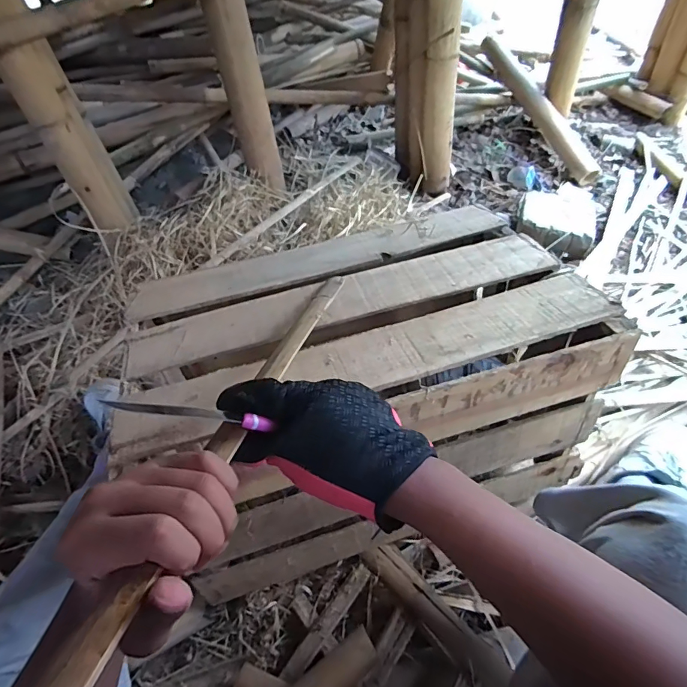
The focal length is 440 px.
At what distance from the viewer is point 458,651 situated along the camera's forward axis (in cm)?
57.4

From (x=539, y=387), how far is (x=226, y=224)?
900 mm

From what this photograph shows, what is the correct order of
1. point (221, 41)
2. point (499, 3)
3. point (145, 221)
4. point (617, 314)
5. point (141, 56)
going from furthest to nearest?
point (499, 3), point (141, 56), point (145, 221), point (221, 41), point (617, 314)

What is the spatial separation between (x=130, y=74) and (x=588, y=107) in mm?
1836

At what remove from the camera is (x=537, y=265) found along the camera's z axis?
604 mm

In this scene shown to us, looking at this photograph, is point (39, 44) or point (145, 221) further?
point (145, 221)

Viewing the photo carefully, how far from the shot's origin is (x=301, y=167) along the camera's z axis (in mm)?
1289

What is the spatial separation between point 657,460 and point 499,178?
1072 mm

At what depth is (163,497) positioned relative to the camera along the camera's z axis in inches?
9.02

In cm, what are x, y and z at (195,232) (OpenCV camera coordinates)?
(-37.8, -28.3, 111.3)

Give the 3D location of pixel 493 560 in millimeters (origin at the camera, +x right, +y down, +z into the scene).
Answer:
(89, 128, 259)

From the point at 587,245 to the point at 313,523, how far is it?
3.402ft

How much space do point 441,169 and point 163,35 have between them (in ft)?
4.435

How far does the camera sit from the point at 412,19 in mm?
1173

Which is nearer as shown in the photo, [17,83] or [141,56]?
[17,83]

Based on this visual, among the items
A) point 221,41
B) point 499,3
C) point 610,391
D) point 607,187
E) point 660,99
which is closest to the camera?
point 610,391

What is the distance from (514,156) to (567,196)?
302 millimetres

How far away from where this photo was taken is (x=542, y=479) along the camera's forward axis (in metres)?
0.686

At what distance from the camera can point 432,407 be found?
48.8 cm

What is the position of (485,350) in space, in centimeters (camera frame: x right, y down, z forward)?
(15.9, 0.8, 49.0)

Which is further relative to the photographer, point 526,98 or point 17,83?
point 526,98

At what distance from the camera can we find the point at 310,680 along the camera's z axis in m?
0.529

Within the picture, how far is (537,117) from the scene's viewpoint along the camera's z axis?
1492mm
